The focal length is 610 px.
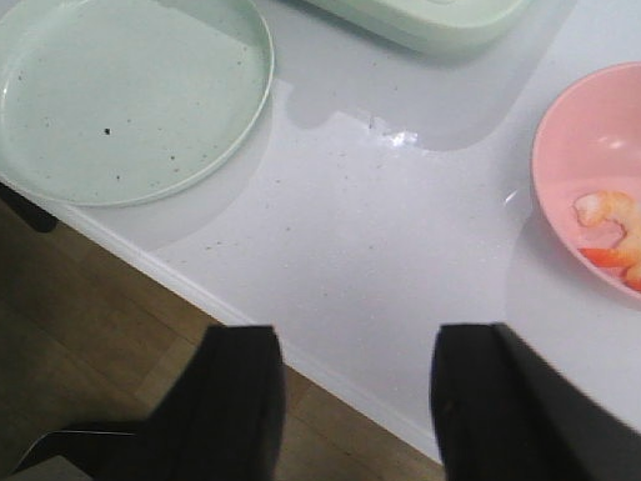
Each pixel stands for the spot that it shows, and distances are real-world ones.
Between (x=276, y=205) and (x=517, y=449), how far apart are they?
0.941 ft

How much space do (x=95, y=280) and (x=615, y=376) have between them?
107.5 cm

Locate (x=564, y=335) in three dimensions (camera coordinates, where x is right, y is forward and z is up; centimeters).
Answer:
(12.7, 32.2, -4.9)

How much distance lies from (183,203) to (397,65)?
6.32 inches

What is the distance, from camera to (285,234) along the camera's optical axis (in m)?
0.351

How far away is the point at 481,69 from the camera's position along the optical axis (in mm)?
384

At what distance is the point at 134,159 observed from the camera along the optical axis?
369 mm

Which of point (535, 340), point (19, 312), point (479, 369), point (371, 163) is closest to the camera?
point (479, 369)

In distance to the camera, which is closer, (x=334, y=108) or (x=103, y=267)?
(x=334, y=108)

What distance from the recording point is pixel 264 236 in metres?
0.351

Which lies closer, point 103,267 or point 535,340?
point 535,340

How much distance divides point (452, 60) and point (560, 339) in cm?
18.4

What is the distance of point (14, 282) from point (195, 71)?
3.278ft

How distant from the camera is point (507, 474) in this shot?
0.248 feet

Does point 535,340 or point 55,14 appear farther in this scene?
point 55,14

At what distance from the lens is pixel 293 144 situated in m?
0.372

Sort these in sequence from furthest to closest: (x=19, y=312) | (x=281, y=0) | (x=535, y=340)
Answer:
(x=19, y=312), (x=281, y=0), (x=535, y=340)

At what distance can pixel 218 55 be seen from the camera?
0.394 meters

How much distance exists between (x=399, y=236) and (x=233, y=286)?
0.097 meters

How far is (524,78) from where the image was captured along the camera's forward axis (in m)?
0.380

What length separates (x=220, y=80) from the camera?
15.22 inches

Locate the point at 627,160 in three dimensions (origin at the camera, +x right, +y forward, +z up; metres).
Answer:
(0.173, 0.340, 0.045)

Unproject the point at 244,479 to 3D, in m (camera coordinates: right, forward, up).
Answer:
(-0.009, 0.074, -0.028)
